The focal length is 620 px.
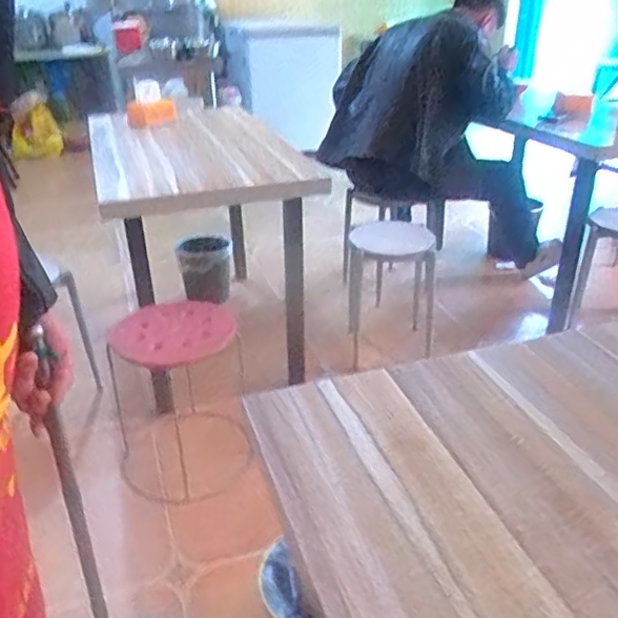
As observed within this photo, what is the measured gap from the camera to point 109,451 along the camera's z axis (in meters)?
1.741

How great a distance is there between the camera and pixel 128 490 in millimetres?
1659

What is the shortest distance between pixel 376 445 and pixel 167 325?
1063mm

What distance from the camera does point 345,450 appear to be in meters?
0.716

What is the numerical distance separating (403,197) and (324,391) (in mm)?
1708

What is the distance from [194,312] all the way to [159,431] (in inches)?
15.45

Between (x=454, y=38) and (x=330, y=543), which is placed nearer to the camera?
(x=330, y=543)

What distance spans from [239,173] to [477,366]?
1.087 meters

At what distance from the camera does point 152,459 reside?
5.708ft

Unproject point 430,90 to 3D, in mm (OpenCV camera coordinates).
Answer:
(463, -831, 2377)

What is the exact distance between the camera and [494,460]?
698mm

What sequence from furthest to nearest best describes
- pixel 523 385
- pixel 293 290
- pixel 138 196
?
pixel 293 290 → pixel 138 196 → pixel 523 385

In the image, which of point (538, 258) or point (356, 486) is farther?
point (538, 258)

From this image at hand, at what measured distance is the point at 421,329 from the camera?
2365 mm

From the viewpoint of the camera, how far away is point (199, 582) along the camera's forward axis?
4.670 feet

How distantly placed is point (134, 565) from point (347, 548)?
3.466 feet

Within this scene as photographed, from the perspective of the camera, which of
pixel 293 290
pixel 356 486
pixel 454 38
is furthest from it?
pixel 454 38

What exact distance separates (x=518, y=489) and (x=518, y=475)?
0.075ft

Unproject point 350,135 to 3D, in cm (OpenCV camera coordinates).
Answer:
(17.4, -72.8, 260.9)

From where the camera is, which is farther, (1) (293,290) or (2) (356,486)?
(1) (293,290)

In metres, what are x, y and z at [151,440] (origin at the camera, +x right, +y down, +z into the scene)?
(-0.450, 0.378, 1.786)

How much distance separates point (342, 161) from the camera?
267.4 cm

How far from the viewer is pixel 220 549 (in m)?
1.498
